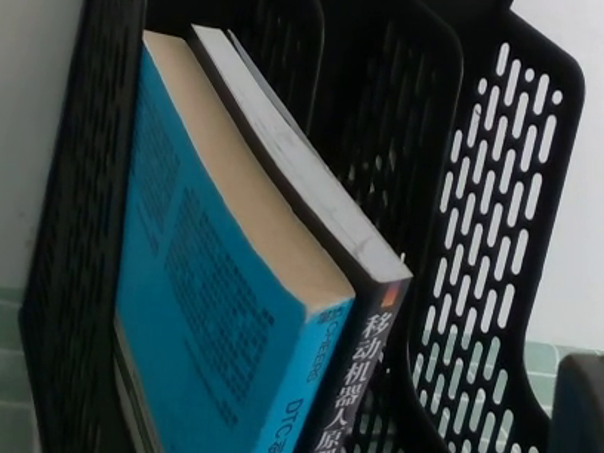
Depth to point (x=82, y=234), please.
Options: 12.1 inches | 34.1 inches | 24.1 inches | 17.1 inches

17.1 inches

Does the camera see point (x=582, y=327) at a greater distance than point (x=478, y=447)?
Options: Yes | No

Yes

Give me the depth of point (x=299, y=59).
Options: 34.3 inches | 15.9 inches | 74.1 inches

15.9 inches

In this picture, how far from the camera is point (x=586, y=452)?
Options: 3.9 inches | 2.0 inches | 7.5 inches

3.9 inches

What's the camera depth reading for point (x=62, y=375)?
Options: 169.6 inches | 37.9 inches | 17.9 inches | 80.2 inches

17.9 inches

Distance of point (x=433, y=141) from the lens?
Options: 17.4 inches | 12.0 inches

17.4 inches

